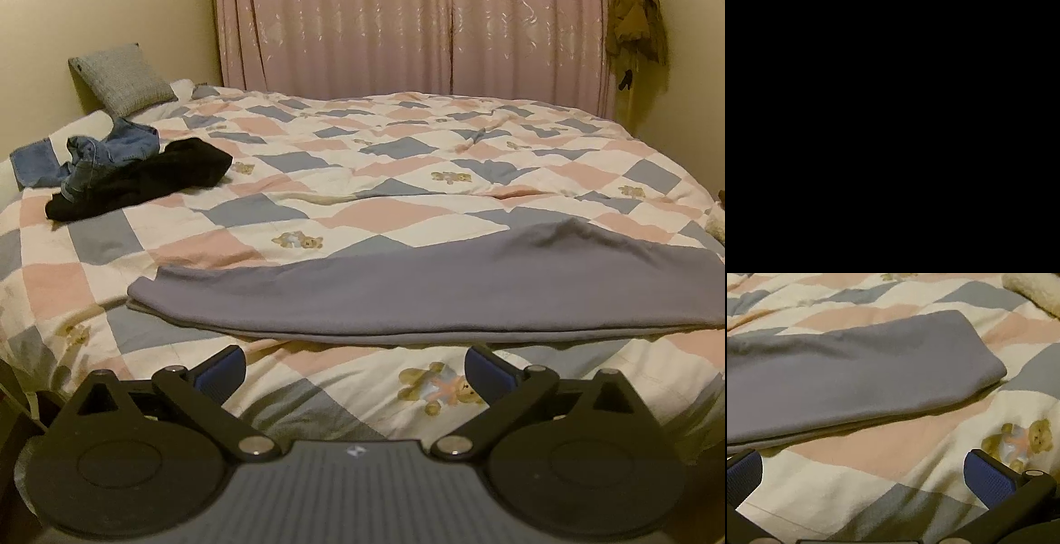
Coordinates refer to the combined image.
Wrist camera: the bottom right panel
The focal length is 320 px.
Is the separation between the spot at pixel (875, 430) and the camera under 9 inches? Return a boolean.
False
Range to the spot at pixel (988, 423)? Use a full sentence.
Along the camera's viewing axis, the spot at pixel (988, 423) is 11.6 inches out.
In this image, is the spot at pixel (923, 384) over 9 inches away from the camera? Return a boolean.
True
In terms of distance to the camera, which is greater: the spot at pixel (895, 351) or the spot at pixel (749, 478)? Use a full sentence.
Comparing the spot at pixel (895, 351) with the spot at pixel (749, 478), the object at greater depth is the spot at pixel (895, 351).
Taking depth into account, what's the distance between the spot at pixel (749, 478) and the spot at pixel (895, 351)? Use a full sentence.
The vector from the spot at pixel (749, 478) to the spot at pixel (895, 351) has a length of 11.2 inches.
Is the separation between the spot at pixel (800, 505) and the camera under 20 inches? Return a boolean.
True
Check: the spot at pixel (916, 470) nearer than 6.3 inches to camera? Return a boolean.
False
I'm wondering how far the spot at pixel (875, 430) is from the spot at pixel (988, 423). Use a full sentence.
The spot at pixel (988, 423) and the spot at pixel (875, 430) sit about 4.2 inches from each other.
